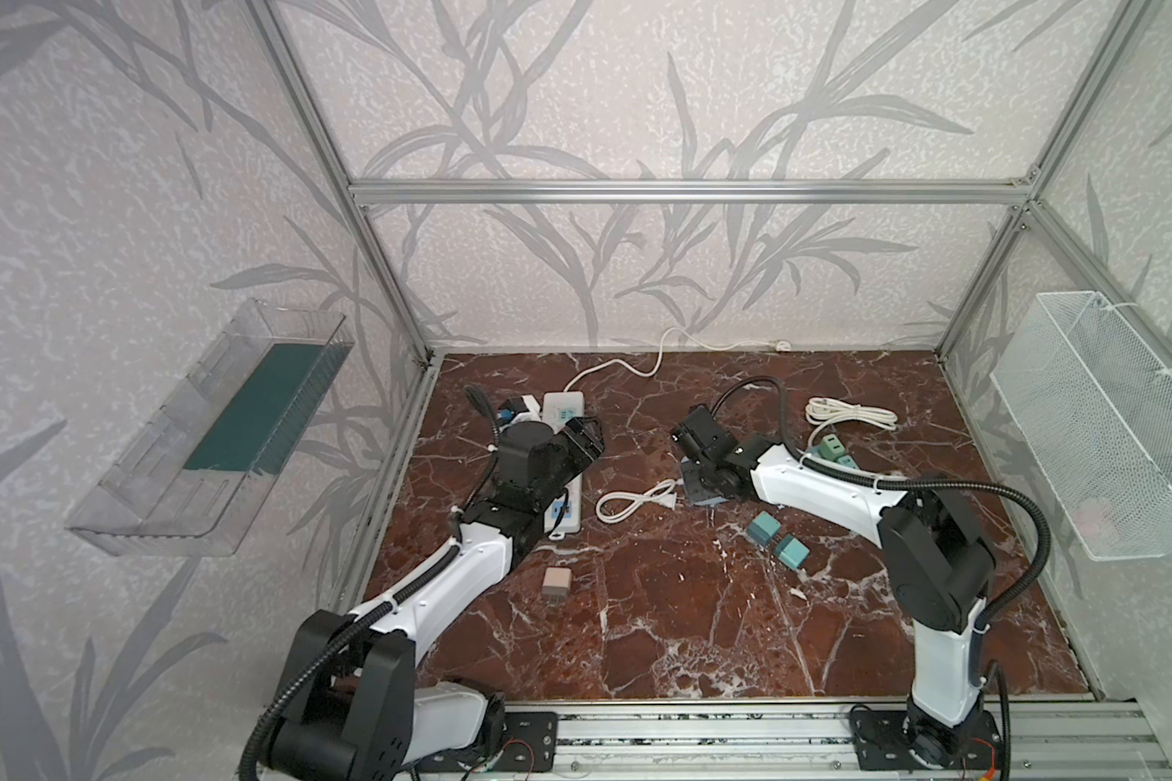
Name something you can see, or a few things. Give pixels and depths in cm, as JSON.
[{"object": "white wire mesh basket", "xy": [1132, 482], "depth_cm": 77.3}, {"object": "coiled white cable", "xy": [818, 412], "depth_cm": 111.2}, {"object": "white power strip cable", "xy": [781, 346], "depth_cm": 125.8}]
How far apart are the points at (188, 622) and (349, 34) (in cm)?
82.0
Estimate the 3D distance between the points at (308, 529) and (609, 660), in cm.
53.4
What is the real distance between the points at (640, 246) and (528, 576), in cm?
65.1
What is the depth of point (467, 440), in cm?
109.4
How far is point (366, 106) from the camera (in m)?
0.872
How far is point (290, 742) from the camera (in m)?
0.418
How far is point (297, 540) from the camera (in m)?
0.867
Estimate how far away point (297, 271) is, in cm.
87.6
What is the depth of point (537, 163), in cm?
95.1
